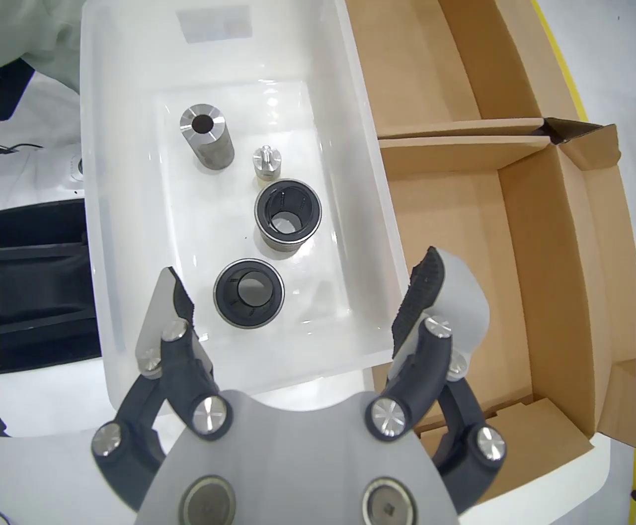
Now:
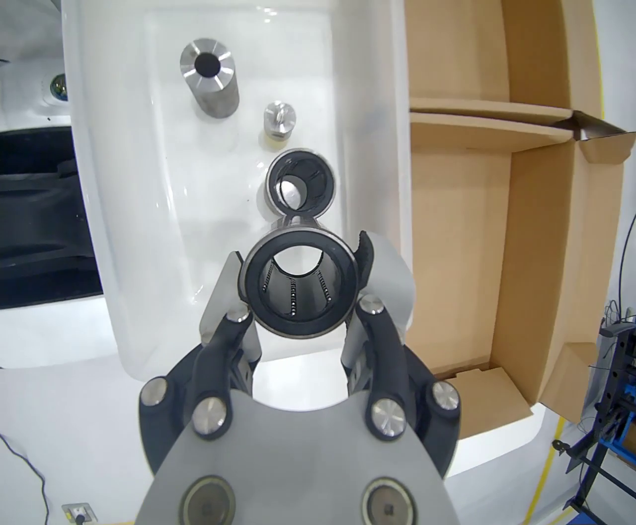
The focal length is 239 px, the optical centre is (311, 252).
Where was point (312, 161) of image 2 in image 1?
[296, 189]
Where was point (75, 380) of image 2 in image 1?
[81, 451]
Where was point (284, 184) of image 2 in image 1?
[278, 219]
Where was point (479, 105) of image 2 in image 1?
[448, 125]
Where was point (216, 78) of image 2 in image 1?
[210, 133]
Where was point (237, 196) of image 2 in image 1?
[236, 236]
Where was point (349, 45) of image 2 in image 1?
[324, 98]
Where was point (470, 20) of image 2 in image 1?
[431, 65]
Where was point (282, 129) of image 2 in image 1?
[270, 168]
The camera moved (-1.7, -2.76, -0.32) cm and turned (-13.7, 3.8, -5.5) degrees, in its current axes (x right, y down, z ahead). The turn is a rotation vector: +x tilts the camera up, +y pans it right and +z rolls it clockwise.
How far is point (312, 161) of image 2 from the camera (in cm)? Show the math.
Match in image 1: (296, 189)
Lens distortion: small
Without the rotation = (296, 189) rotated by (13.7, -3.8, 5.5) degrees = (287, 120)
Disparity in y = 120 - 161 = -41 px
Pixels from centre = 120 - 252 = -132 px
Depth = (focal length * move down - pixels from centre * move ahead) / disparity = (239 * (-2.76) - (-132) * (-0.32)) / (-41) = (-659.64 - 42.24) / (-41) = -701.88 / (-41) = 17.1 cm
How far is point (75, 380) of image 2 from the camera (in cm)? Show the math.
Match in image 1: (81, 451)
Lens distortion: too large to triangulate
Depth by eye ≈ 45.5 cm
